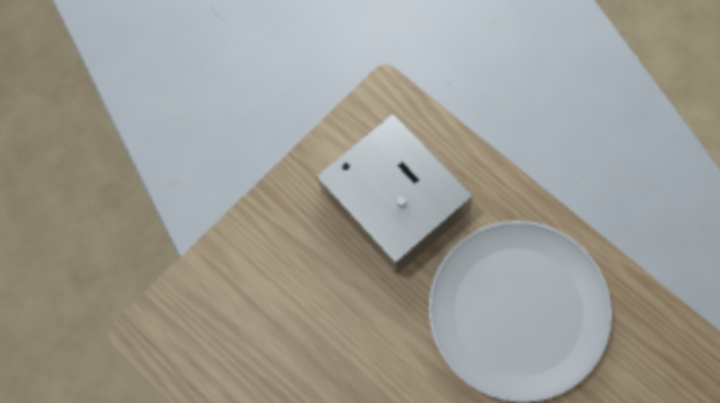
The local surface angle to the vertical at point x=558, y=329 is 90°.
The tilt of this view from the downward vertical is 19°.
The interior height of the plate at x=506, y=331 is 1.2 cm.
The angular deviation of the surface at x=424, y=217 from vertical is 89°.
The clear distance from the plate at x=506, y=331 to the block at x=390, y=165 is 1.9 cm.
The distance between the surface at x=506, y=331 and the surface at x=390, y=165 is 18.9 cm.
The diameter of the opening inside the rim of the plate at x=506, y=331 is 16.3 cm.
